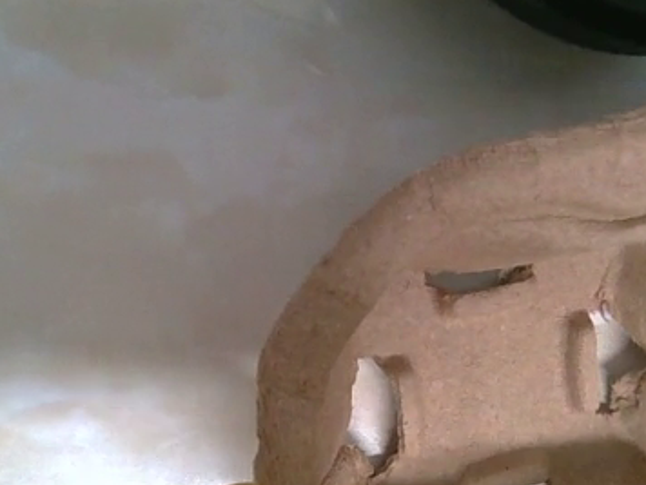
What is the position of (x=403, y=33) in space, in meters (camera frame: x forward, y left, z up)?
(0.123, -0.014, 0.035)

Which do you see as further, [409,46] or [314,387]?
[409,46]

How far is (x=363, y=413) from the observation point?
5.00 inches

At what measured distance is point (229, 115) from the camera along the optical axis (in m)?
0.12

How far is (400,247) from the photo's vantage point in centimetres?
7.5

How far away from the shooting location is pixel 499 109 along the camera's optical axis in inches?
5.10

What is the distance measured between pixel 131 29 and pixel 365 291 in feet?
0.21

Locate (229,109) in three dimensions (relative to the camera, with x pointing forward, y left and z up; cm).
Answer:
(11.8, 1.5, 2.2)

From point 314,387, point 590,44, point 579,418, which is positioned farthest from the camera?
point 579,418

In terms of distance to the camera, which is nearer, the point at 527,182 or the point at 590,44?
the point at 527,182

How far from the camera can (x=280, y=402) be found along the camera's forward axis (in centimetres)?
7.5

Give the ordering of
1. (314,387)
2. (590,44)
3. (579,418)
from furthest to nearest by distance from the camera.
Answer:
1. (579,418)
2. (590,44)
3. (314,387)

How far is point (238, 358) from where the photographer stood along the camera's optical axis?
4.83 inches

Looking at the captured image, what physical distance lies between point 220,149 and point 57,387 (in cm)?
4.8

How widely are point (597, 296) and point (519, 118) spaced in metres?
0.03

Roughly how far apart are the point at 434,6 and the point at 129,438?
91 millimetres

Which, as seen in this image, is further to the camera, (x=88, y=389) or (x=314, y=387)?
(x=88, y=389)

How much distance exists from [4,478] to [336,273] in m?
0.08

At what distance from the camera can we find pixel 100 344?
118 mm

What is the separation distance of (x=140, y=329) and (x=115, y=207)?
0.02 metres

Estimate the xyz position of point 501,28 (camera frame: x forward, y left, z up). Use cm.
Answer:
(12.7, -3.1, 3.7)

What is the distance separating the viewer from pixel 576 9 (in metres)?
0.10

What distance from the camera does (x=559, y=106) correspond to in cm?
13.2
